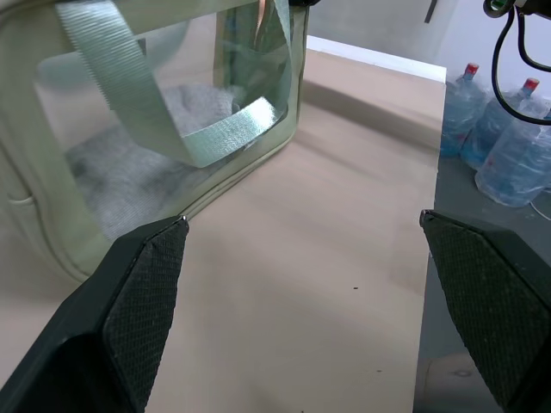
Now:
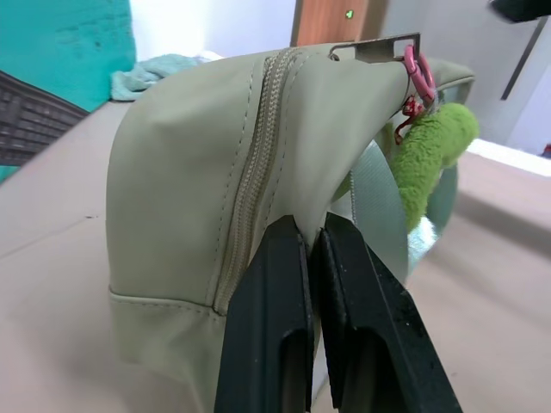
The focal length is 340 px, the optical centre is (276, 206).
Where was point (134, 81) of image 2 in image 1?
hidden
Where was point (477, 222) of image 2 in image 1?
[360, 118]
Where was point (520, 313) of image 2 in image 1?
[378, 179]
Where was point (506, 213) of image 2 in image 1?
[388, 110]
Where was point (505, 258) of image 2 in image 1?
[377, 142]
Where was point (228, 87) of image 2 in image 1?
out of view
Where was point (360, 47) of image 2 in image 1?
out of view
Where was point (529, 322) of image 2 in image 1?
[384, 184]
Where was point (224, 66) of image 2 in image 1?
out of view
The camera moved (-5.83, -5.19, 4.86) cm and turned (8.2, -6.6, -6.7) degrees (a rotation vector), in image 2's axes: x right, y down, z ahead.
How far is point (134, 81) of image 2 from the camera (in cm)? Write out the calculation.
Same point in image 1: hidden, so can't triangulate
Estimated depth ≈ 50.7 cm
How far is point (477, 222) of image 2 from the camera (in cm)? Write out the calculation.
Same point in image 1: (360, 118)
Lens distortion: small
With the camera's turn undone = (360, 118) rotated by (-8.2, 6.6, 6.7) degrees = (407, 179)
Disparity in x = 407 − 477 = -70 px
Pixels from centre = 407 − 276 = 131 px
Depth = (focal length × move right − pixels from centre × move ahead) ÷ disparity = (340 × (-5.83) − 131 × 4.86) ÷ (-70) = (-1982.2 − 636.66) ÷ (-70) = -2618.86 ÷ (-70) = 37.4 cm
